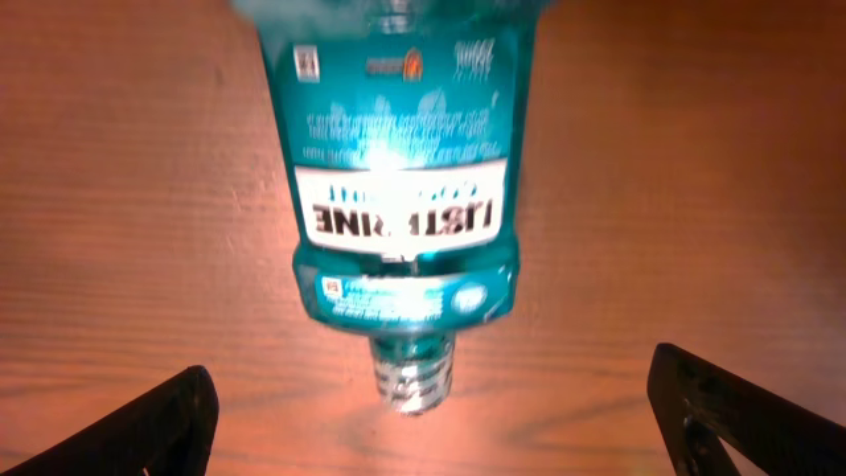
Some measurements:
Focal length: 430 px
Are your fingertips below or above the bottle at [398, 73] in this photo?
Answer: Below.
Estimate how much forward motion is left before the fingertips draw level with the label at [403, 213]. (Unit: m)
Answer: 0.029 m.
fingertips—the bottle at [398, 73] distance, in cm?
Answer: 7.0 cm.
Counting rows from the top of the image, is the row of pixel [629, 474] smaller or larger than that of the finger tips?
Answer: Larger.
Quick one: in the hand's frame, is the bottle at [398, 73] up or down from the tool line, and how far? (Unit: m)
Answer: Up by 0.065 m.
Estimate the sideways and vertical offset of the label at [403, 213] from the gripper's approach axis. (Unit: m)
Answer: Left by 0.004 m / up by 0.031 m.
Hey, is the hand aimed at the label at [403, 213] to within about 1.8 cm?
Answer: no
